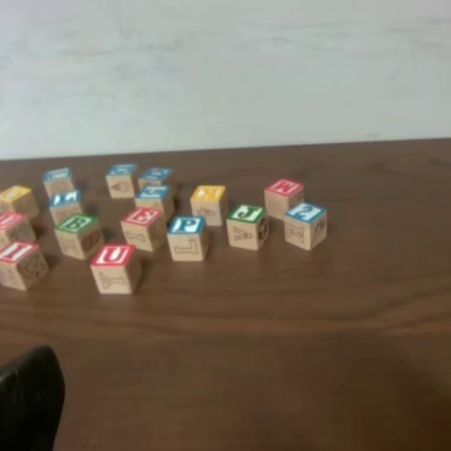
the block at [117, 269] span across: 39 mm.
